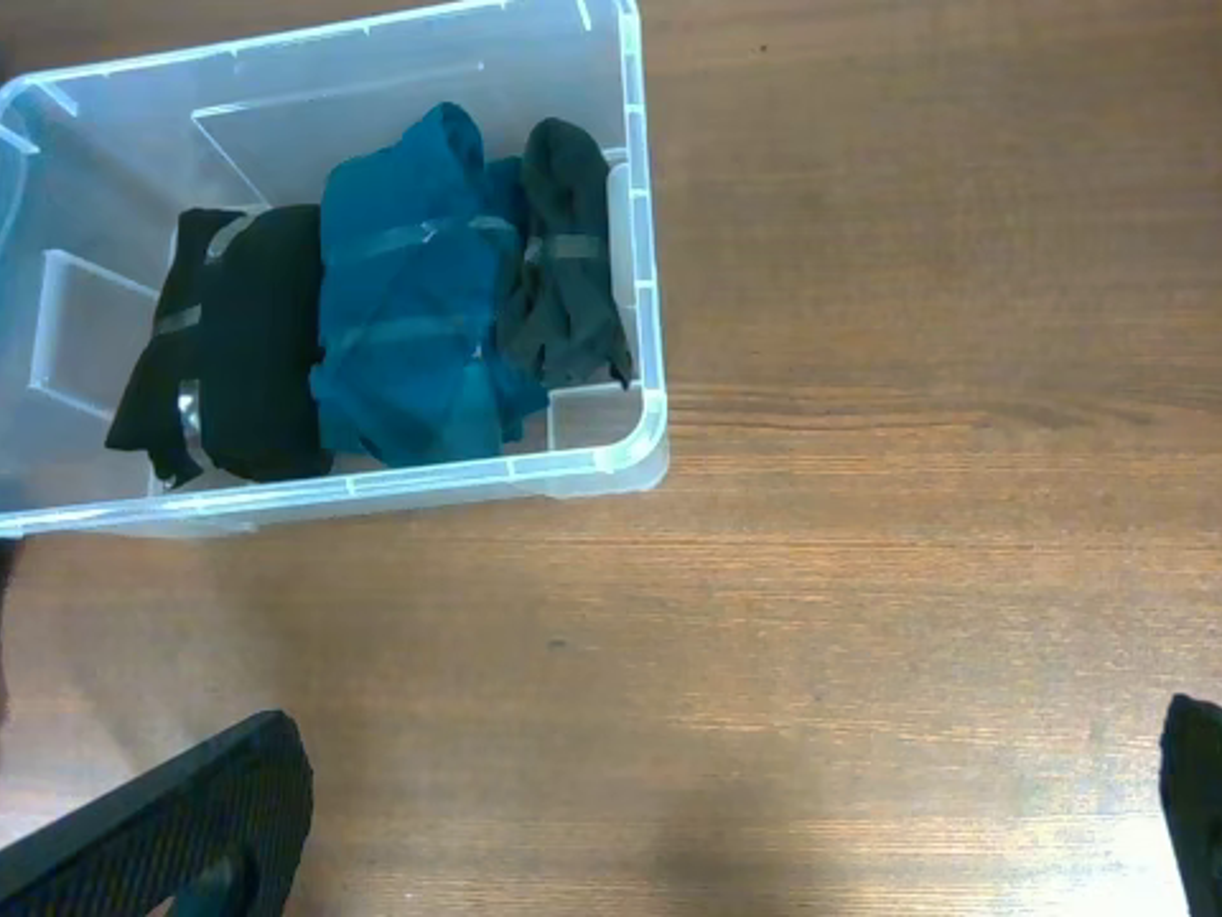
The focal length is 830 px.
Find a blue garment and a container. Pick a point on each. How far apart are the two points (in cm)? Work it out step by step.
Blue garment: at (428, 403), depth ≈ 48.3 cm
Container: at (217, 126), depth ≈ 52.2 cm
Difference in the image plane ≈ 23.3 cm
Depth difference = 52.2 − 48.3 = 3.9 cm
Distance = √(difference in the image plane² + depth difference²) = √(23.3² + 3.9²) = 23.6 cm
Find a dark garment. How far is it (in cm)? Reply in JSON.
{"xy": [217, 396], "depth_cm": 49.9}
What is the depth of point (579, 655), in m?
0.497
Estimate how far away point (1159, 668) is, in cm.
45.7
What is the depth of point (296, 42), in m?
0.467
